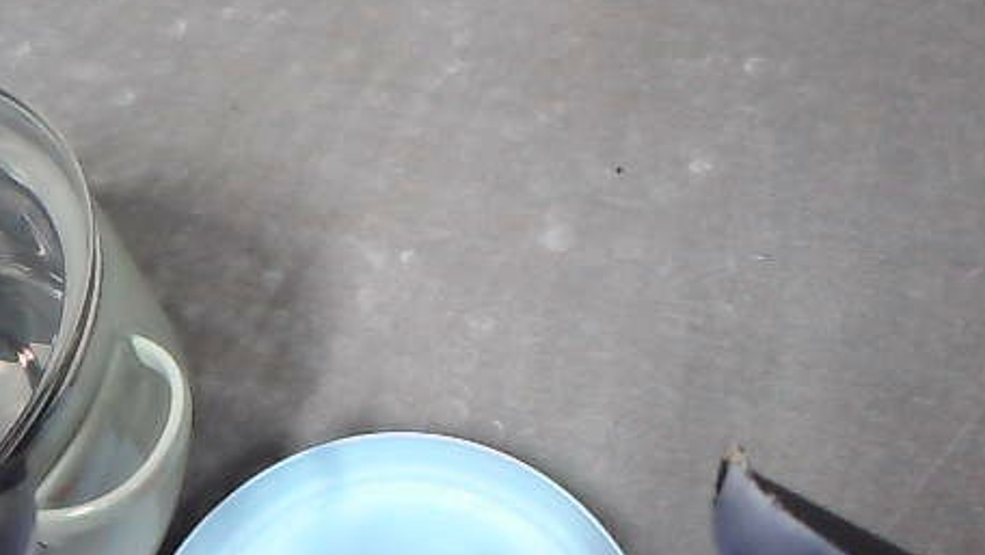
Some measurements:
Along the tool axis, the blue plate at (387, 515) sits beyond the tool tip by 23.2 cm.
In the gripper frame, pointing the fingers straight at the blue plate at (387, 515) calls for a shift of 0.5 cm right and 16.1 cm down.
